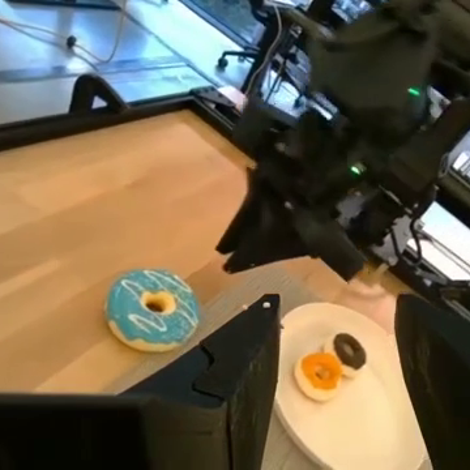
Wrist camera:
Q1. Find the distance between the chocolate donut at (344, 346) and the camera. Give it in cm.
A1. The chocolate donut at (344, 346) is at a depth of 46.8 cm.

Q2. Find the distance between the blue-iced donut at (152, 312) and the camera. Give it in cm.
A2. The blue-iced donut at (152, 312) is at a depth of 37.6 cm.

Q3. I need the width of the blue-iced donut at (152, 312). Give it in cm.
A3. The blue-iced donut at (152, 312) is roughly 8.1 cm across.

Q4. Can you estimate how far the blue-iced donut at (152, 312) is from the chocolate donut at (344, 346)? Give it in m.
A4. The Euclidean distance from the chocolate donut at (344, 346) to the blue-iced donut at (152, 312) measures 0.212 m.

